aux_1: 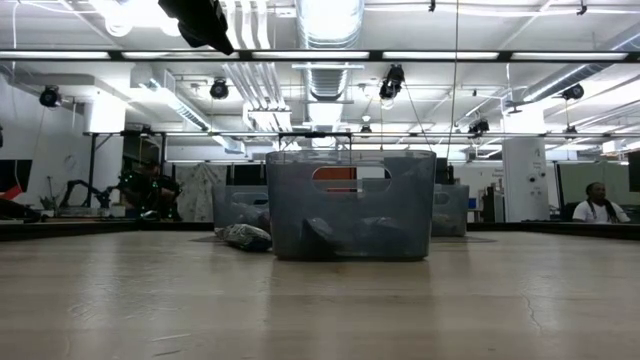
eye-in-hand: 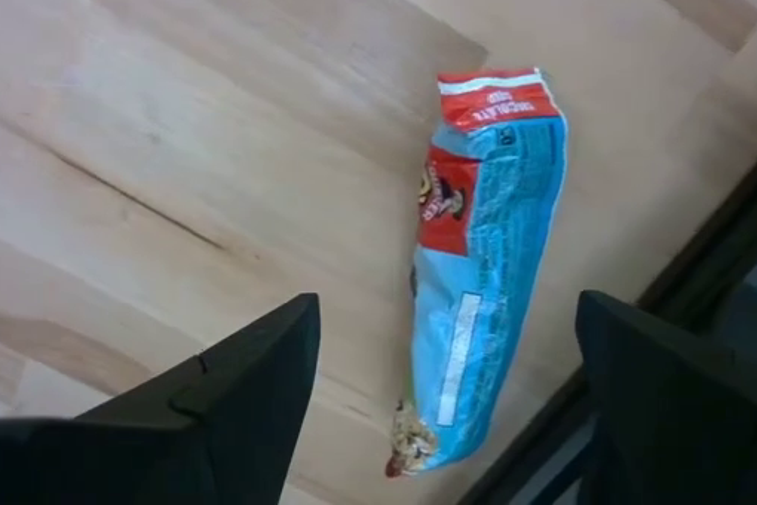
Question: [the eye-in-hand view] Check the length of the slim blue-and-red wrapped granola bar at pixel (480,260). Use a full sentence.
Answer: From one end to the other, the slim blue-and-red wrapped granola bar at pixel (480,260) is roughly 12.0 cm.

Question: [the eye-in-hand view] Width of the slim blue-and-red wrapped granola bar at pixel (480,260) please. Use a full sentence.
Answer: A gripper closing on the slim blue-and-red wrapped granola bar at pixel (480,260) needs an opening of about 3.5 cm.

